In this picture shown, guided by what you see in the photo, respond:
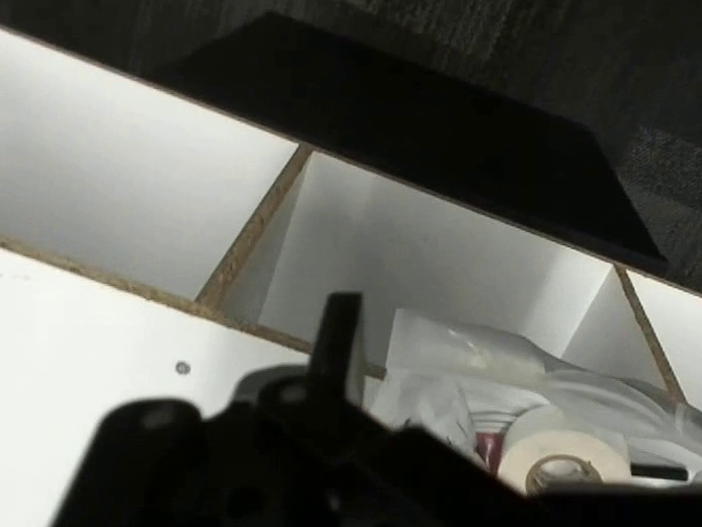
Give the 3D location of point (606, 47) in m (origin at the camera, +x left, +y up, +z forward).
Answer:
(-0.365, 0.310, 1.043)

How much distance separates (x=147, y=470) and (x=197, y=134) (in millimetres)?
594

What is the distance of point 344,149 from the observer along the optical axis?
673 mm

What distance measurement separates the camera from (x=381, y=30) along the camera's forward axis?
42.85 inches

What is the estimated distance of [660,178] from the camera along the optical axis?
1107 mm

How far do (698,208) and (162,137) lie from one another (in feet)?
2.737

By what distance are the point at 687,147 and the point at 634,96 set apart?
0.115 metres

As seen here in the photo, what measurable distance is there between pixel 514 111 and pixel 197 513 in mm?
987

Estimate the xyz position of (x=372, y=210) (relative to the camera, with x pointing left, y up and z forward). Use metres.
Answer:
(-0.020, 0.048, 0.672)

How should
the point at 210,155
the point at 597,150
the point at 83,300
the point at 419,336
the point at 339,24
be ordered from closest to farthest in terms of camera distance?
the point at 419,336 → the point at 83,300 → the point at 210,155 → the point at 597,150 → the point at 339,24

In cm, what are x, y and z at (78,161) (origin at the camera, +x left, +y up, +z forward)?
(24.2, 9.1, 69.6)

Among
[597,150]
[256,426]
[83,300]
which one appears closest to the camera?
[256,426]

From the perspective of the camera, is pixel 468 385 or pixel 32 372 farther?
pixel 32 372

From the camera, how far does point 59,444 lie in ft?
1.417

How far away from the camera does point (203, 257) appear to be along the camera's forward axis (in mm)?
715

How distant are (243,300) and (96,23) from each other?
804 mm

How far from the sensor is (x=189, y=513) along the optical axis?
0.100 m

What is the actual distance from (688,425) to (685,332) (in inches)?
16.73

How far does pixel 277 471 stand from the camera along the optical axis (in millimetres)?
112

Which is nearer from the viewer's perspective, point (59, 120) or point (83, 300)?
point (83, 300)

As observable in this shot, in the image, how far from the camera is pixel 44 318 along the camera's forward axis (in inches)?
15.61

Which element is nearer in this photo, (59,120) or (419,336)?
(419,336)

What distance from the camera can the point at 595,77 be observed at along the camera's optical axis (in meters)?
1.064
